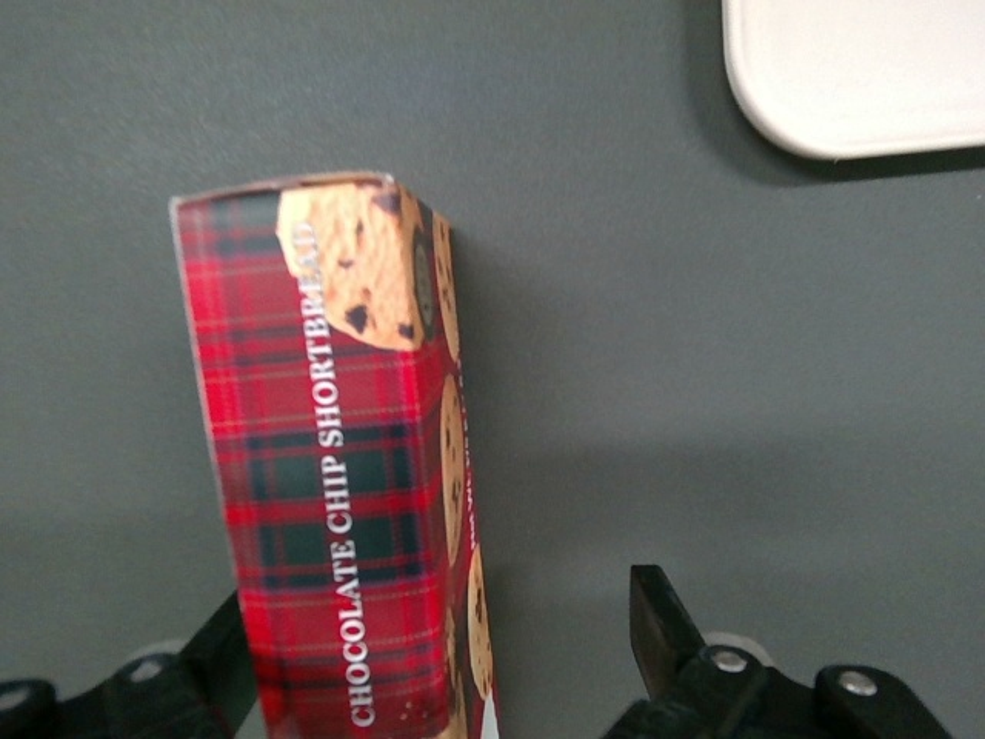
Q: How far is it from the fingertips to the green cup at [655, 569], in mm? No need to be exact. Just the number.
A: can't see any green cup
